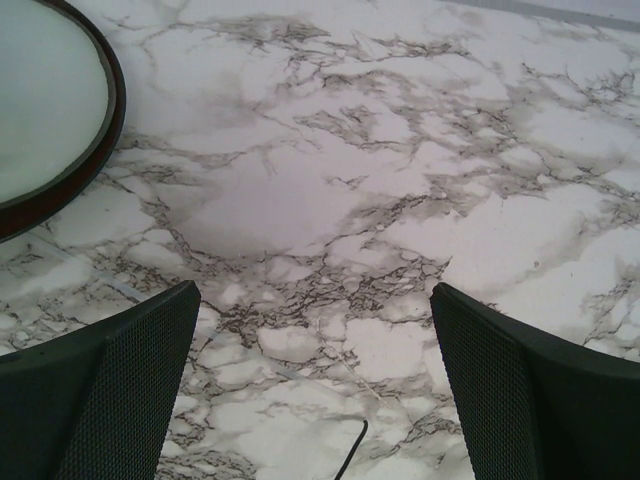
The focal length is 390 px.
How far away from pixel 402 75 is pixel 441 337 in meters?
0.283

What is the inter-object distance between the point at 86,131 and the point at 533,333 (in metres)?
0.264

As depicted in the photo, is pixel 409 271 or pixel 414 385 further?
pixel 409 271

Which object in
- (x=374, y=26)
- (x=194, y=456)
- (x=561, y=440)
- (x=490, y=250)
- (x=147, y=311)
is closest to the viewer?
(x=561, y=440)

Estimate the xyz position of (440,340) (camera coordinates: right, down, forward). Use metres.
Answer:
(0.044, 0.036, 0.142)

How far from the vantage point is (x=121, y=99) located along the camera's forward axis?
9.97 inches

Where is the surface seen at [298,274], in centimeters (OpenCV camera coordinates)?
(-1.5, 2.3, 26.9)

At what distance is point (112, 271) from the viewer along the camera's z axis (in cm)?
24.2

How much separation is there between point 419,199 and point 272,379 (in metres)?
0.176

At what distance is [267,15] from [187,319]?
0.988 ft

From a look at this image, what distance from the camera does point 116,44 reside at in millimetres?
296

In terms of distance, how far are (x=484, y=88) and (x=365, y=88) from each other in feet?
0.404

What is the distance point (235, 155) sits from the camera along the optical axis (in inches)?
11.34

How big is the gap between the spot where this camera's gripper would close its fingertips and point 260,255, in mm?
123

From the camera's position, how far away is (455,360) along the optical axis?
0.125m

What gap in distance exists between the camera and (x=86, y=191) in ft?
0.836

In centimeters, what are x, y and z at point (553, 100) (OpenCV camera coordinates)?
(23.4, -14.1, 38.8)

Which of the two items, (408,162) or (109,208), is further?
(408,162)

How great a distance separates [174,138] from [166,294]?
0.609 feet

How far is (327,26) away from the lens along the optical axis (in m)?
0.351

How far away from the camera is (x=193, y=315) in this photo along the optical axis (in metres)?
0.145

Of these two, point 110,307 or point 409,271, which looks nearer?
point 110,307

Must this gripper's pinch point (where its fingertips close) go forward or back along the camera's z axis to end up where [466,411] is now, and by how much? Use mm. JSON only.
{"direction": "back", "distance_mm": 33}

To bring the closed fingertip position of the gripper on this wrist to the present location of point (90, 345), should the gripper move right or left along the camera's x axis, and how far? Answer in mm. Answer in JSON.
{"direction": "left", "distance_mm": 45}

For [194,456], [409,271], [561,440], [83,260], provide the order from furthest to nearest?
[409,271], [83,260], [194,456], [561,440]

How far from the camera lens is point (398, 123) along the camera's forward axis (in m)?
0.333

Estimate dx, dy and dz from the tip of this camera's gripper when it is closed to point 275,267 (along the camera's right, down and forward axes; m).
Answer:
(-0.024, 0.000, 0.117)
